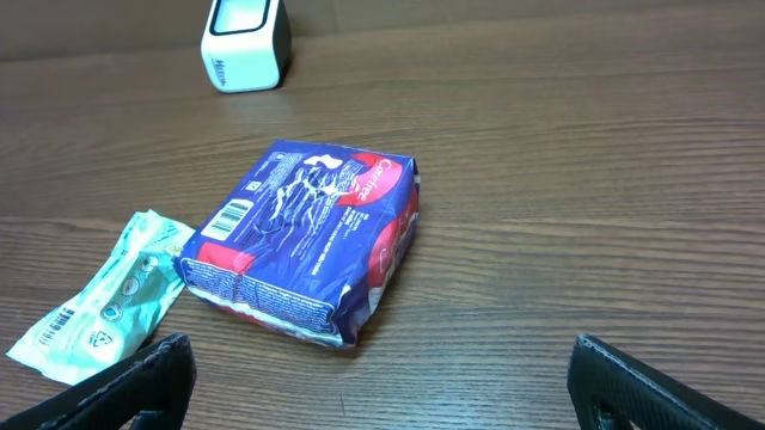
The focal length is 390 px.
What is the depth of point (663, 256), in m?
0.25
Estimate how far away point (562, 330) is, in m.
0.23
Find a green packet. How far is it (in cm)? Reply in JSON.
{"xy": [93, 330], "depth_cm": 23.5}
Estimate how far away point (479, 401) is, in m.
0.20
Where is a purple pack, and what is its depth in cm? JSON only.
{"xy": [291, 257], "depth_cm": 21.6}
